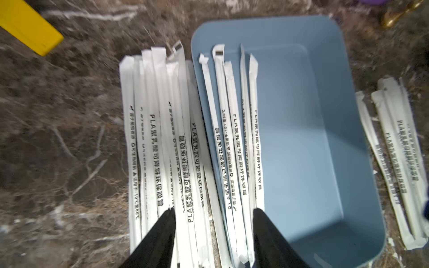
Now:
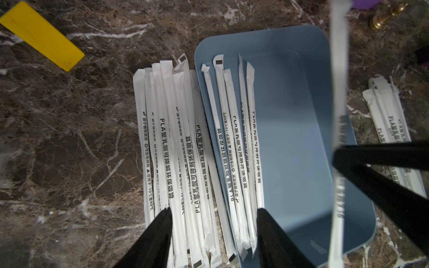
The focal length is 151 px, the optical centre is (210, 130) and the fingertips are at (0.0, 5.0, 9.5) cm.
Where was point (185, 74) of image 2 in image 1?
[180, 65]
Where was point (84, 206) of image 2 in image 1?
[57, 214]
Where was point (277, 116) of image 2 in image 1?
[281, 116]
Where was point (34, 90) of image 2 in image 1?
[0, 76]
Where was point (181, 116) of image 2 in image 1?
[174, 112]
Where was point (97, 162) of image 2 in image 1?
[74, 162]
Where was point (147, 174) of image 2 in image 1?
[133, 178]
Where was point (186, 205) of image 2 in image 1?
[177, 213]
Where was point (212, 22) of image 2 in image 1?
[212, 8]
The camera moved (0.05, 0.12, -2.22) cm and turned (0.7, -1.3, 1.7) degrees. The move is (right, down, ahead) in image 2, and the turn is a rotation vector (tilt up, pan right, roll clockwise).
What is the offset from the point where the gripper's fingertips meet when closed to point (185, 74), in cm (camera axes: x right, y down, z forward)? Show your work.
Same point in image 1: (180, 65)
Lens distortion: small
Without the rotation = (180, 65) rotated by (-0.7, 1.3, -1.7) degrees = (182, 68)
Shift in y = 68 - 74 = -6 px, too small to triangulate
Depth by eye ≈ 19.6 cm
Right of the camera ≈ -3.2 cm
Down from the camera ≈ -6.8 cm
From the fingertips = (right, down, depth) - fingertips = (-3.2, -6.8, 19.6) - (0.0, 5.0, 9.5) = (-3.2, -11.8, 10.1) cm
Would closing now pinch that exact spot? no
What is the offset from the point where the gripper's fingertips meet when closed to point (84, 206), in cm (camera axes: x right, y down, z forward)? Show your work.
Same point in image 1: (57, 214)
Lens distortion: small
Without the rotation = (57, 214) rotated by (-0.7, 1.3, -1.7) degrees = (65, 219)
Shift in x = 65 - 84 = -19 px
Pixels from centre = 65 - 210 = -145 px
Depth = (focal length · move right - pixels from centre · move ahead) / shift = (151 · 0.05 - (-145) · (-2.22)) / (-19) = (7.55 - 321.9) / (-19) = -314.35 / (-19) = 16.5 cm
Right of the camera ≈ -13.9 cm
Down from the camera ≈ 7.9 cm
From the fingertips = (right, down, depth) - fingertips = (-13.9, 7.9, 16.5) - (0.0, 5.0, 9.5) = (-13.9, 2.9, 7.0) cm
Would closing now pinch that exact spot? no
